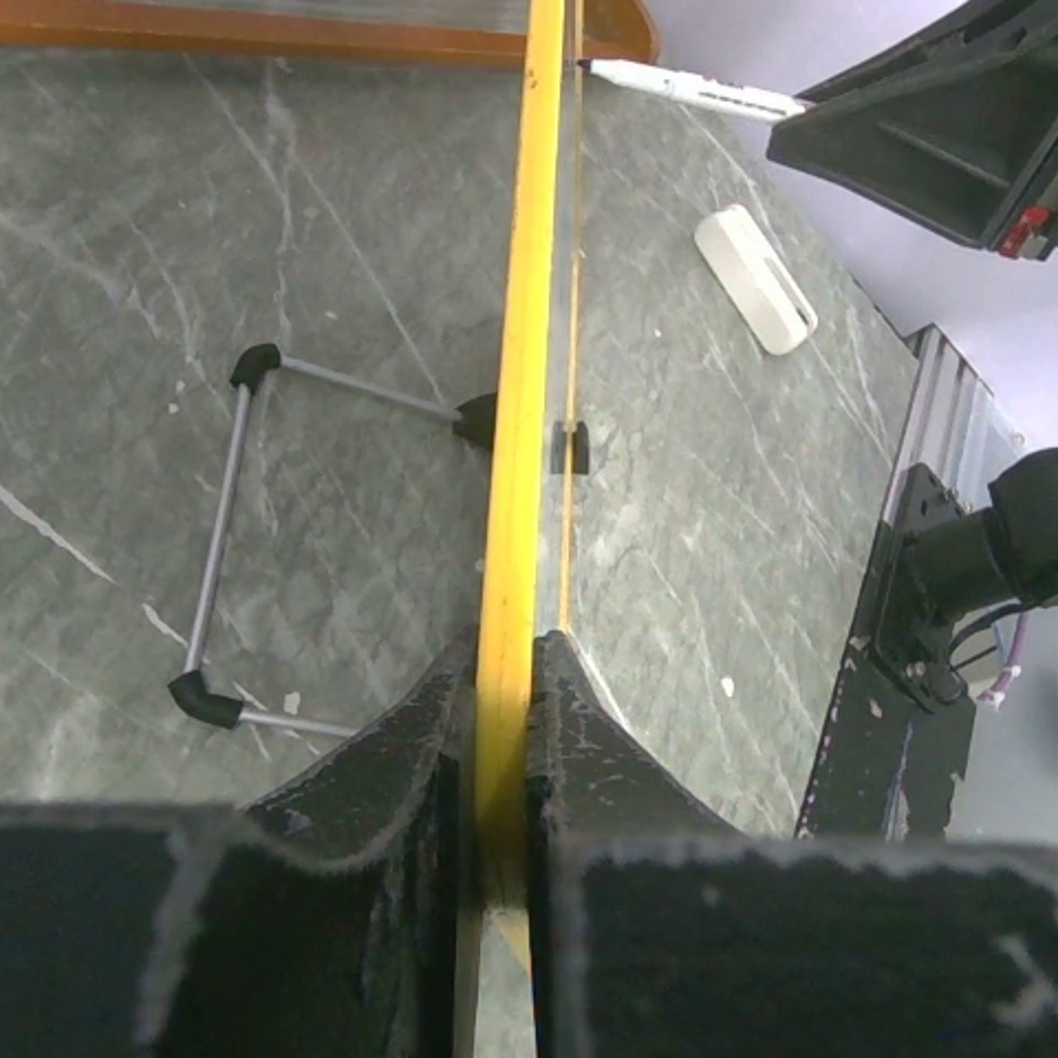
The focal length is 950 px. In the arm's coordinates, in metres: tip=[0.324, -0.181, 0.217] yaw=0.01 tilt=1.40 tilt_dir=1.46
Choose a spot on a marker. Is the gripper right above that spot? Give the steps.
Marker: at (721, 98)
Spot straight below the gripper: (135, 829)
Offset right in the picture ≈ 0.095 m
Offset up in the picture ≈ 0.227 m
Picture right, in the arm's axes = (cos(yaw), sin(yaw)) = (cos(0.01), sin(0.01)) = (1.000, 0.010)
Picture up, in the arm's axes = (-sin(yaw), cos(yaw)) = (-0.010, 1.000)
Move = offset right × picture right + offset up × picture up = 0.095 × (1.000, 0.010) + 0.227 × (-0.010, 1.000) = (0.093, 0.228) m
Goal = tip + move = (0.324, -0.181) + (0.093, 0.228) = (0.417, 0.047) m
Distance to move = √(0.093² + 0.228²) = 0.246 m
Lined up (within 0.02 m)? 0.246 ≥ 0.02, so no
